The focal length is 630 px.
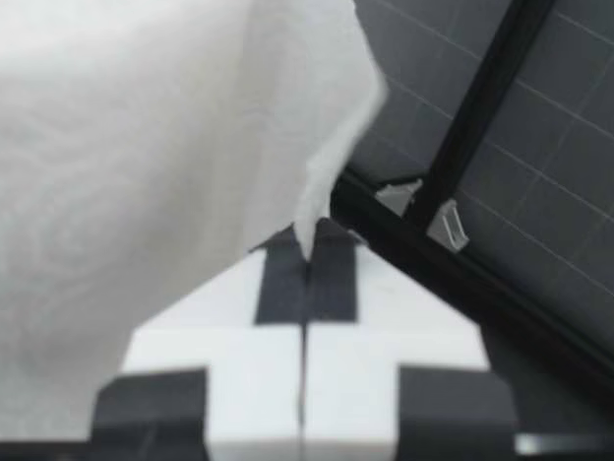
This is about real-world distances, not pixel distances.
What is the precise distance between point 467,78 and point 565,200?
11.2 centimetres

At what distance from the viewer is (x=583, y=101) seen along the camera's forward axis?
414 millimetres

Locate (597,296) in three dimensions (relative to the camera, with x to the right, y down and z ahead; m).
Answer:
(0.216, 0.049, 0.465)

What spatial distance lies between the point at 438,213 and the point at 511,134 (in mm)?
94

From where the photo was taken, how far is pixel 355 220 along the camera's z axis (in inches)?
20.72

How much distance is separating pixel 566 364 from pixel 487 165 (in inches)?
6.30

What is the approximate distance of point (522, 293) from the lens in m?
0.51

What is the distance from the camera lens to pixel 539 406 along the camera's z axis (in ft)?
1.41

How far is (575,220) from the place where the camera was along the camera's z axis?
1.478 feet

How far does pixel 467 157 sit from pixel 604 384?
0.642 feet

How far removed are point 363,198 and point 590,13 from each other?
0.23 m

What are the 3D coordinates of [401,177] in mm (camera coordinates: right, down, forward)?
(81, -45, 540)

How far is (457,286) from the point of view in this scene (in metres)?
0.50

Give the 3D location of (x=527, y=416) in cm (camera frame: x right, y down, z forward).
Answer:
(14.9, 12.5, 42.1)

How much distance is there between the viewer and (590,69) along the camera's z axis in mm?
402

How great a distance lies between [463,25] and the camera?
44.4 centimetres

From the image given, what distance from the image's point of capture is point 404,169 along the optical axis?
0.53 meters

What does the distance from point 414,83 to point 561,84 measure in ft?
0.37
